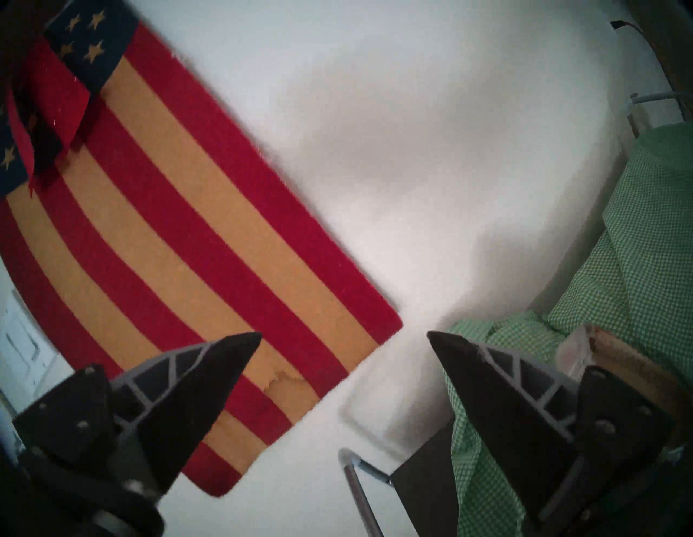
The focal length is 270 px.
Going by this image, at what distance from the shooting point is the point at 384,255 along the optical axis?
13.37 inches

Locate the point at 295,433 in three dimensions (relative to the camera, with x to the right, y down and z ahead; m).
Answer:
(-0.066, 0.228, 0.340)

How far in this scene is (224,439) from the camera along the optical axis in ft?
0.983

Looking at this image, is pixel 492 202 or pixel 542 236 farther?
pixel 542 236

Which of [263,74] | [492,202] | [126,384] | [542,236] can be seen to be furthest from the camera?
[542,236]

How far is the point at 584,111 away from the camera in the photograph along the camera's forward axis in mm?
405

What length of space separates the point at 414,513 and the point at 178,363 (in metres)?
0.341

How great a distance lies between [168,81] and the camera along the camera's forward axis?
0.251 meters

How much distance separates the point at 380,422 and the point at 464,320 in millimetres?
193

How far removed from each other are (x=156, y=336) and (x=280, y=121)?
0.289 metres

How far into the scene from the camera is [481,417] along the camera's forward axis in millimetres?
77

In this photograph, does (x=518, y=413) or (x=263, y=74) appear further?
(x=263, y=74)

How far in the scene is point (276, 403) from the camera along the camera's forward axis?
320mm

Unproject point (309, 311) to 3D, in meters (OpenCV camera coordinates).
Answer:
(-0.043, 0.054, 0.320)

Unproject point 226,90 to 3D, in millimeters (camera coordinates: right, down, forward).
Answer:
(-136, -203, 274)

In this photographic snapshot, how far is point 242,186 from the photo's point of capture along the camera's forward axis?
0.934ft

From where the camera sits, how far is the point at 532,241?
1.295ft

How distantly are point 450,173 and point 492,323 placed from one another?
8.96 inches

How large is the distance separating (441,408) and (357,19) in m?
0.567

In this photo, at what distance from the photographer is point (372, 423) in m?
0.365

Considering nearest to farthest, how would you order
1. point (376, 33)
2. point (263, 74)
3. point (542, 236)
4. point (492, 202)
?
point (263, 74) → point (376, 33) → point (492, 202) → point (542, 236)

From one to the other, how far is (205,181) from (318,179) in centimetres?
12.7
